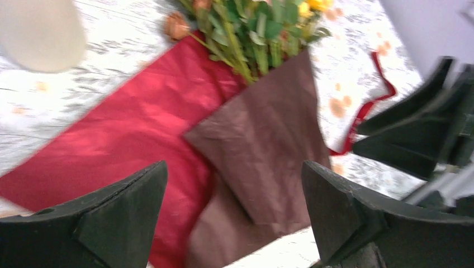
Swiping the vase @ (x=42, y=32) away from the gripper: left or right, from the camera's view?
Answer:
Left
Rotate the picture 90 degrees anticlockwise: which edge, top or bottom, is the dark red wrapping paper @ (x=126, y=136) now closer to?
Answer:
Bottom
Hit the vase @ (x=42, y=32) sideways toward the farthest side edge of the frame. Which way is that, left or right?
Answer:
Right
